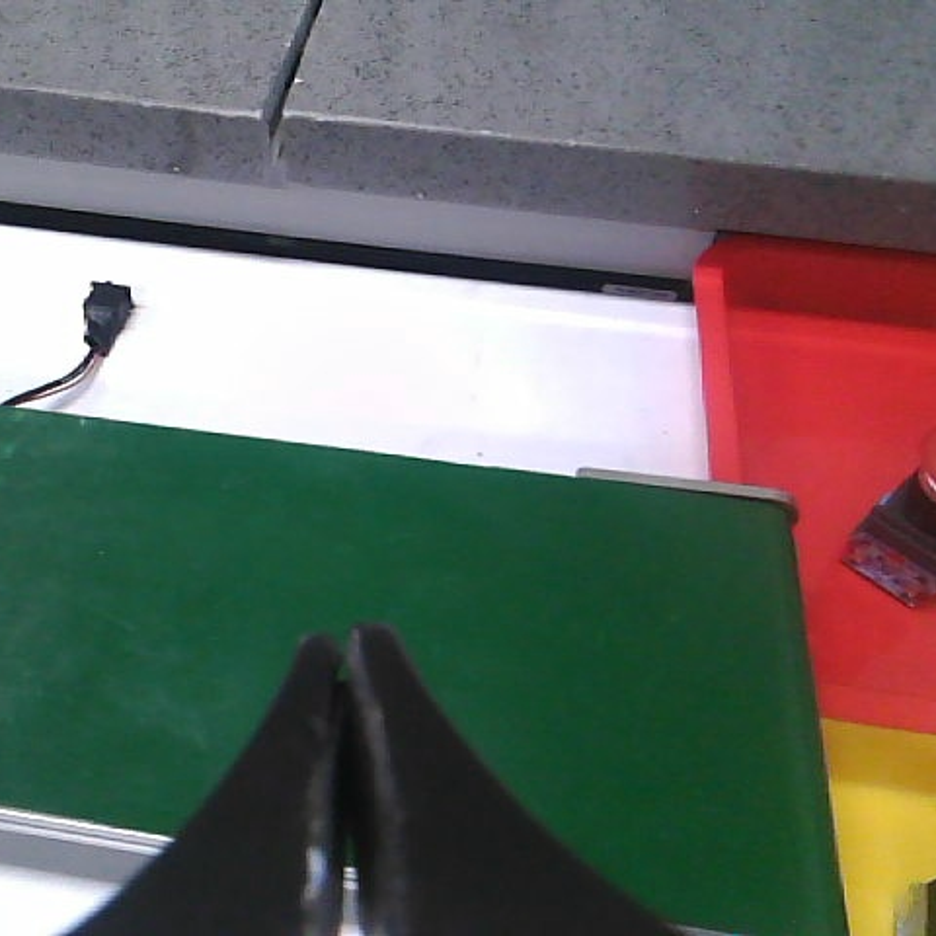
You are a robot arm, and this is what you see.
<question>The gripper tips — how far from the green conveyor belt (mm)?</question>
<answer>232</answer>
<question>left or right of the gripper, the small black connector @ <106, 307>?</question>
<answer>left</answer>
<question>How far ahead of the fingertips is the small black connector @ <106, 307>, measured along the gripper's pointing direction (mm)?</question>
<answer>384</answer>
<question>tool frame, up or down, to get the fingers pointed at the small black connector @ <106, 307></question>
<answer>down</answer>
